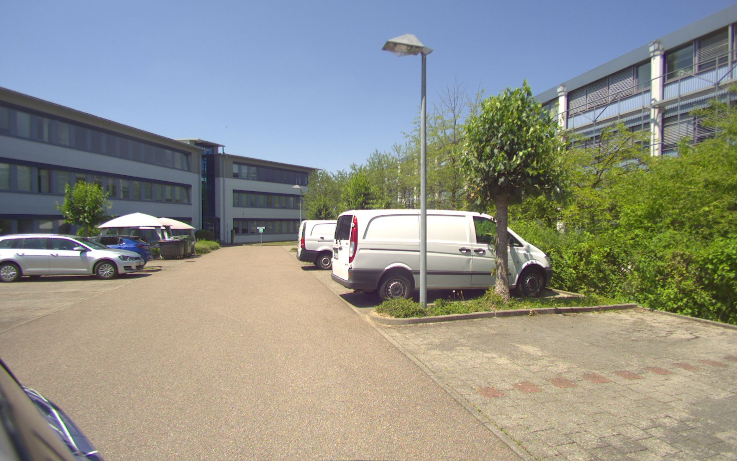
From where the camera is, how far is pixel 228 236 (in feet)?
143

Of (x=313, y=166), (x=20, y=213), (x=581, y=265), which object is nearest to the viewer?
(x=581, y=265)

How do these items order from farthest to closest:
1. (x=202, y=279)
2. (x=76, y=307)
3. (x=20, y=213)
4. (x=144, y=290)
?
(x=20, y=213) → (x=202, y=279) → (x=144, y=290) → (x=76, y=307)

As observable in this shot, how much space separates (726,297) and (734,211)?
4.79 ft

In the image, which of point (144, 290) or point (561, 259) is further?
point (144, 290)

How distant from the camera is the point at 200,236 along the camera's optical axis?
37146 mm

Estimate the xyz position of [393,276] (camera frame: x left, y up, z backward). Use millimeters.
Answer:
(-600, -894, -7469)

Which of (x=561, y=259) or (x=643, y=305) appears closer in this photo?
(x=643, y=305)

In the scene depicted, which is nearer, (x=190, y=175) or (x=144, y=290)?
(x=144, y=290)

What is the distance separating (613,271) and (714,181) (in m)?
2.37

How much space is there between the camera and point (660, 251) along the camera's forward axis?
722 centimetres

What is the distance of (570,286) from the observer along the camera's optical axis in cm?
896

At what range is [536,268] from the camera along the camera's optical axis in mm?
8442

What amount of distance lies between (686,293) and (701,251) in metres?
0.75

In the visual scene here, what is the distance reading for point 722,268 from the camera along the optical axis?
599 centimetres

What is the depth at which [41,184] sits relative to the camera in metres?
25.2

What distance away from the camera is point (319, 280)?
37.5ft

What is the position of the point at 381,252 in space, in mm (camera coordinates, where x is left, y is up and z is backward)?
(-355, -438, -7348)

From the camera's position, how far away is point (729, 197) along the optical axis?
6.64 m

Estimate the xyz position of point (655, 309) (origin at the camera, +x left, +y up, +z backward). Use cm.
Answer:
(-532, -141, -696)

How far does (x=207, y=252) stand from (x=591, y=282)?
77.9 feet

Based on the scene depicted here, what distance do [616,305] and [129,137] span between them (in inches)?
1375

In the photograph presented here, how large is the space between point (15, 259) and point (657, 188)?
17.8 metres
